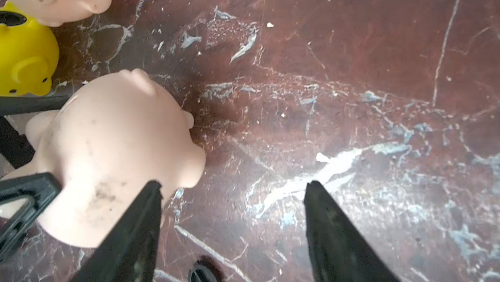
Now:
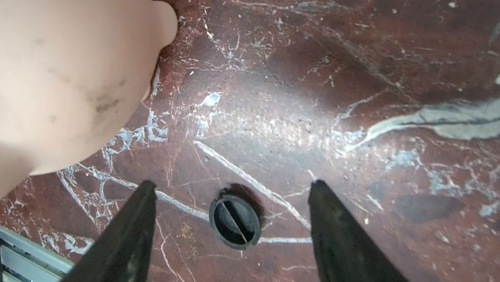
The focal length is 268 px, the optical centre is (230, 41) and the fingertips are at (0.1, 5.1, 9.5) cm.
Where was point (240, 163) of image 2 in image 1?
[202, 238]
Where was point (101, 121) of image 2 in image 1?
[97, 208]
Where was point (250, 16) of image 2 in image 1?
[190, 134]
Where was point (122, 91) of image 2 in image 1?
[121, 190]
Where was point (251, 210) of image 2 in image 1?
[213, 276]
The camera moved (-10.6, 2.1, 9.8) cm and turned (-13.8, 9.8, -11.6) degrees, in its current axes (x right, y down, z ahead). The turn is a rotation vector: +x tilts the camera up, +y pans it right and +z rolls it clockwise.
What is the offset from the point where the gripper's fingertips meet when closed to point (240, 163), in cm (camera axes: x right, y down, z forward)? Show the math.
Match in image 1: (202, 238)
Lens distortion: small
Without the rotation = (202, 238) rotated by (13.8, -9.8, 11.6) degrees = (131, 145)
Parallax in x = 131 − 240 = -109 px
Pixels from centre = 131 − 230 = -99 px
Depth = (focal length × move right − pixels from centre × move ahead) / parallax = (268 × (-10.6) − (-99) × 9.8) / (-109) = (-2840.8 − (-970.2)) / (-109) = -1870.6 / (-109) = 17.2 cm
Right of the camera ≈ 0.6 cm
Down from the camera ≈ 7.3 cm
From the fingertips = (right, down, depth) − fingertips = (0.6, 7.3, 17.2) − (0.1, 5.1, 9.5) = (0.5, 2.2, 7.7) cm
Between the fingers? no
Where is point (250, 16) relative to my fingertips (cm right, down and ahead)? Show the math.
Match in image 1: (190, 134)
Lens distortion: small
Without the rotation = (190, 134) rotated by (13.8, -9.8, 11.6) degrees = (133, 55)
Parallax in x = 133 − 250 = -117 px
Pixels from centre = 133 − 230 = -97 px
Depth = (focal length × move right − pixels from centre × move ahead) / parallax = (268 × (-10.6) − (-97) × 9.8) / (-117) = (-2840.8 − (-950.6)) / (-117) = -1890.2 / (-117) = 16.2 cm
Right of the camera = (x − centre x) × depth / focal length = (250 − 230) × 16.2 / 268 = 1.2 cm
Down from the camera = (y − centre y) × depth / focal length = (16 − 41) × 16.2 / 268 = -1.5 cm
From the fingertips = (right, down, depth) − fingertips = (1.2, -1.5, 16.2) − (0.1, 5.1, 9.5) = (1.1, -6.6, 6.7) cm
Between the fingers? no
